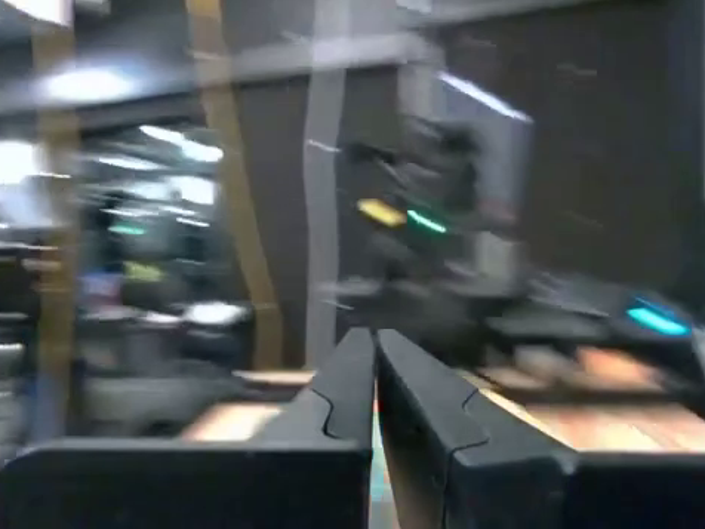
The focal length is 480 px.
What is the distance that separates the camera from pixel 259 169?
3.08m

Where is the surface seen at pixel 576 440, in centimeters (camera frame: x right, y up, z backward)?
(27.9, -22.1, -61.6)

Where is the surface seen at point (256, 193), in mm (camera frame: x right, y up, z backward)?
(-625, 462, -3085)

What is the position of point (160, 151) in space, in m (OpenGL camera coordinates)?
(-1.410, 0.826, -3.421)

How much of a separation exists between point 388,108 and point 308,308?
51.93 inches

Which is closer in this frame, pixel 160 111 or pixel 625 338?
pixel 625 338

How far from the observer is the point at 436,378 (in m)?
0.08

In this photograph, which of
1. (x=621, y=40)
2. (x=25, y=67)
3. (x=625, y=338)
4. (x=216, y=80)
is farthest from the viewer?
(x=25, y=67)

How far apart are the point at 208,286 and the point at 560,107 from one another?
8.232ft

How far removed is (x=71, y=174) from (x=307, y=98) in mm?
1995

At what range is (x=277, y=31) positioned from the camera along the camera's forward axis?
9.930 feet

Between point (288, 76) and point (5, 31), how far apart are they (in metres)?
2.50

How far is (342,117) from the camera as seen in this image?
295.4 cm

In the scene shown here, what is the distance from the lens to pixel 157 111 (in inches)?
134.25

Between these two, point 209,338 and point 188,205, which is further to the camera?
point 188,205

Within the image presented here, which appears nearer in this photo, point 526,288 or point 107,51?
point 526,288

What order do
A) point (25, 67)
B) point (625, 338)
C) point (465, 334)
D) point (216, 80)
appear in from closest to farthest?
point (465, 334) < point (625, 338) < point (216, 80) < point (25, 67)

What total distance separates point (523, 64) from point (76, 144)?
10.483ft

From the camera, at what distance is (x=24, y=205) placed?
3.27 meters

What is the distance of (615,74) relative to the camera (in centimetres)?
266.7

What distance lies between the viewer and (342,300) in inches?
50.53

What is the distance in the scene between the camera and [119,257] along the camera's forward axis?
3.49m

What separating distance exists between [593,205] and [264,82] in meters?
2.10
